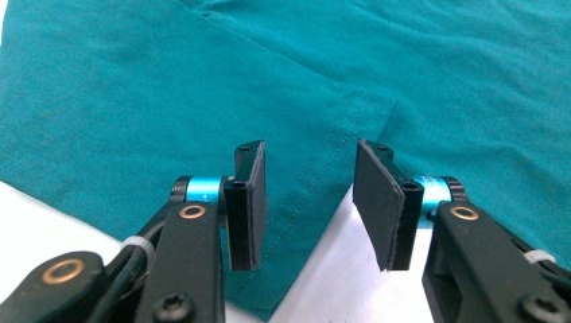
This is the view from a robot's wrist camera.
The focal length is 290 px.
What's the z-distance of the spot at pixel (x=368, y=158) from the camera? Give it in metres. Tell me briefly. I'd estimate 0.091m.
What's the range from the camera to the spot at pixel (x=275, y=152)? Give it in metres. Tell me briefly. It's roughly 0.128m from the lens.
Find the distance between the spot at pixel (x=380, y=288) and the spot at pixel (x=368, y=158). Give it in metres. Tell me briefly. I'd say 0.048m.
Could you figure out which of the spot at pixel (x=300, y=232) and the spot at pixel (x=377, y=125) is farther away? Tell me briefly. The spot at pixel (x=377, y=125).
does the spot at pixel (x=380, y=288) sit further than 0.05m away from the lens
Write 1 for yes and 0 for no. 1
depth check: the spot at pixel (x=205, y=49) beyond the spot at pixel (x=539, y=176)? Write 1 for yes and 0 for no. 1
